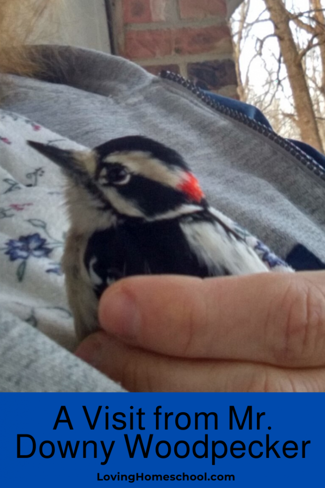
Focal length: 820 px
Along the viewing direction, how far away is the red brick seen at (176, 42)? 127 centimetres
